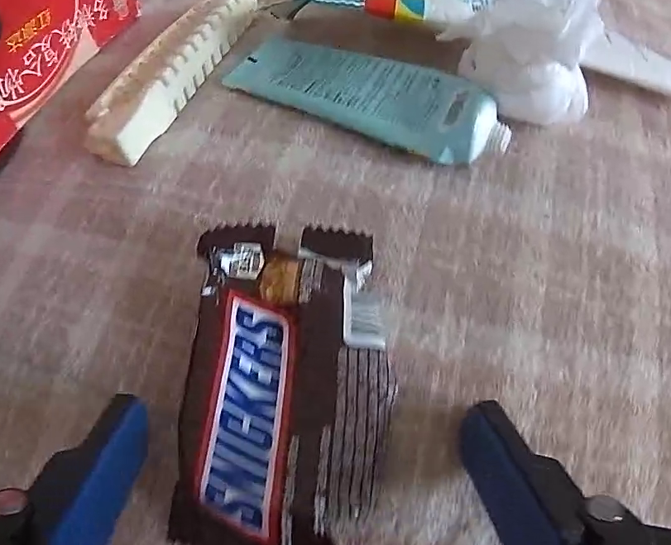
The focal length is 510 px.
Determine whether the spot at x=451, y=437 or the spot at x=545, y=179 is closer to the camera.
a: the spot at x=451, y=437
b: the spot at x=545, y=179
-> a
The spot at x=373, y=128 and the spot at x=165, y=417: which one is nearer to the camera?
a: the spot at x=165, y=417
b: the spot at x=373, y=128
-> a
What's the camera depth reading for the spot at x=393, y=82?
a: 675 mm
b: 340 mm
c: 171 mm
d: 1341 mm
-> c
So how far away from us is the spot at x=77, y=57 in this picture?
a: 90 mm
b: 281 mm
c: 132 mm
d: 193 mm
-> d
